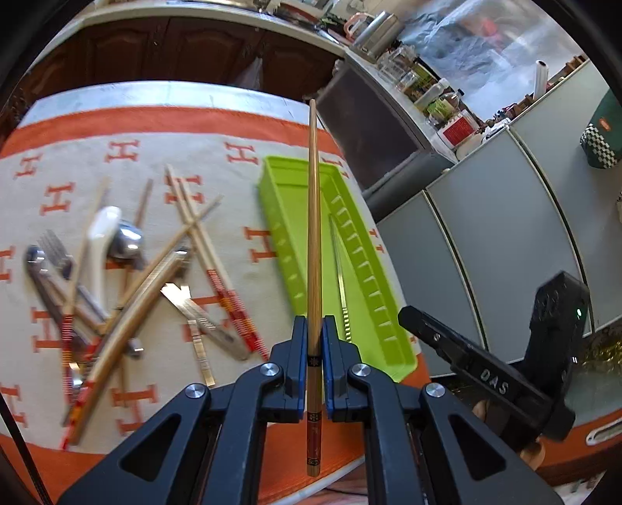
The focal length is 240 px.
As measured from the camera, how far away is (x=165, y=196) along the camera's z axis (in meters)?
0.23

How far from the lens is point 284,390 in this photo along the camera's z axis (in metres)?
0.07

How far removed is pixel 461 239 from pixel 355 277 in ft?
1.43

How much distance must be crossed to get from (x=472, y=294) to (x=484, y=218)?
0.681ft

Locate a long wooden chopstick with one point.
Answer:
(313, 218)

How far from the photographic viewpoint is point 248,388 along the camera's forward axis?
0.07 m

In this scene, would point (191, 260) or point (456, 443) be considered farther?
point (191, 260)

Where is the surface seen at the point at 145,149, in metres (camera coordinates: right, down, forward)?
(-0.214, -0.148, 0.233)

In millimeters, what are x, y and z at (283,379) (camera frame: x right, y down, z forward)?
(-9, 42, 78)

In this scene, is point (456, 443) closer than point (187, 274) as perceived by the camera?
Yes

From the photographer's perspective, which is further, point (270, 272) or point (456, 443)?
point (270, 272)

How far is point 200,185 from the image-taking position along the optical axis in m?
0.26

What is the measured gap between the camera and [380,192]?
743mm

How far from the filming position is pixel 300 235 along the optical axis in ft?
0.99

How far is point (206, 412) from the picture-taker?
0.199 ft

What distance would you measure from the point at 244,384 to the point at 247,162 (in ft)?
1.00

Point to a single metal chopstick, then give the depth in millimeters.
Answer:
(340, 280), 304 millimeters

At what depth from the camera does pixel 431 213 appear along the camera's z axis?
621mm

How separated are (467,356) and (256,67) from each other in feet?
3.46

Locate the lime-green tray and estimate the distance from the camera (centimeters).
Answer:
(288, 233), 24.3 centimeters

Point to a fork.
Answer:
[63, 260]
